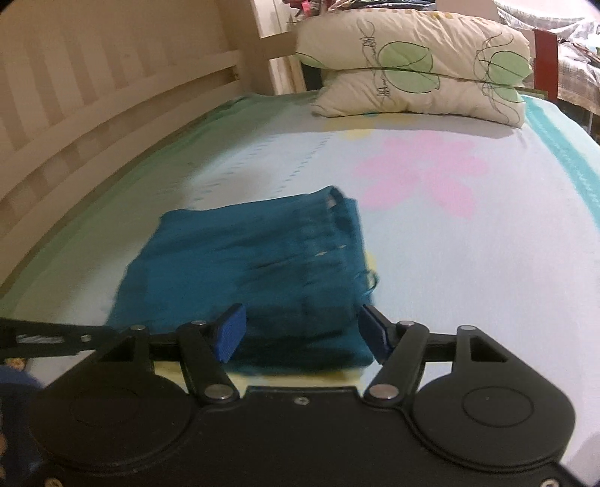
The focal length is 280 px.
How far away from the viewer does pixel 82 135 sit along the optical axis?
1.723 ft

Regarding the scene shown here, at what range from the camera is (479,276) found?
207 mm

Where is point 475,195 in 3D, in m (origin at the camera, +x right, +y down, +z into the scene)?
(0.205, -0.065, 0.290)

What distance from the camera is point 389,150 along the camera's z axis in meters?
0.421

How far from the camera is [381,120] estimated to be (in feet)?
1.825

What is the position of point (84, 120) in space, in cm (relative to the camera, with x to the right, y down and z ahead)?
(-59.7, -34.7, 51.3)

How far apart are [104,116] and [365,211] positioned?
765 millimetres

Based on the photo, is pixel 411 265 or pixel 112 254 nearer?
pixel 411 265

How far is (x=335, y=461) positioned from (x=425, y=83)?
67.2 cm

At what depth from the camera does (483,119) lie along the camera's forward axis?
1.612 feet

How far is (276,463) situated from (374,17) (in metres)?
0.712

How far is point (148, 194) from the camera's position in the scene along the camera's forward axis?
517 mm

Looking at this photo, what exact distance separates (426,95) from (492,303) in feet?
1.701

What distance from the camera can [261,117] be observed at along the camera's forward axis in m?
0.784

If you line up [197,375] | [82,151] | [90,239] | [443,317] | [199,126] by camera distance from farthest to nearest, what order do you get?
[199,126] > [82,151] > [90,239] > [443,317] > [197,375]

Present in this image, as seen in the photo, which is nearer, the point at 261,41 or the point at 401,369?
the point at 401,369

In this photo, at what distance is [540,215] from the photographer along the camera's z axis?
9.46 inches

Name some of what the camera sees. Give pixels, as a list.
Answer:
- pants (255,270)
